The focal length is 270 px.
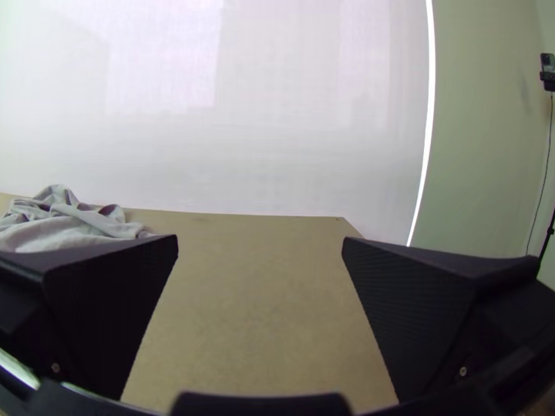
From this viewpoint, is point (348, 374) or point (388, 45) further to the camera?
point (388, 45)

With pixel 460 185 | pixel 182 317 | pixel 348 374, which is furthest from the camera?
pixel 460 185

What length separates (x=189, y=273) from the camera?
1.123 ft

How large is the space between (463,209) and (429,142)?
0.827 ft

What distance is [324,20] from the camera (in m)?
0.496

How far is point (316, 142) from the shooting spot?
585 mm

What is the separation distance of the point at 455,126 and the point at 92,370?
0.855 meters

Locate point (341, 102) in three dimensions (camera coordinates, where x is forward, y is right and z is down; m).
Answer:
(0.568, 0.152, -0.240)

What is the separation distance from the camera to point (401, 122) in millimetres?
612

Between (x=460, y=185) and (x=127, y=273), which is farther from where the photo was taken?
(x=460, y=185)

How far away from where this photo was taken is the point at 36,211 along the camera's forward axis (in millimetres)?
366

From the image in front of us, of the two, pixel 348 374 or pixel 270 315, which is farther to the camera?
pixel 270 315

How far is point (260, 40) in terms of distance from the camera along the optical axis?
49.0cm

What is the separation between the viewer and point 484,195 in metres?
0.665

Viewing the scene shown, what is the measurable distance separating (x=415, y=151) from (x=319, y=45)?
1.245 feet

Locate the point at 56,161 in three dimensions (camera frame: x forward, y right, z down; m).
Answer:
(0.480, -0.544, -0.097)

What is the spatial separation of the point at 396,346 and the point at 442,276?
3.2 centimetres

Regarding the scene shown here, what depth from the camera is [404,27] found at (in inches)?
20.84

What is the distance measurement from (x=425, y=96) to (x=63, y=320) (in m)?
0.794

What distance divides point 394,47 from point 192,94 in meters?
0.520

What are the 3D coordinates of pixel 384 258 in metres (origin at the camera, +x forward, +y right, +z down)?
(0.081, 0.035, 0.017)

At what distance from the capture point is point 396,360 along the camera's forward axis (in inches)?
2.74

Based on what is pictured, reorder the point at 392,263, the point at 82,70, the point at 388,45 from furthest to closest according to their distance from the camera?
the point at 388,45 > the point at 82,70 > the point at 392,263
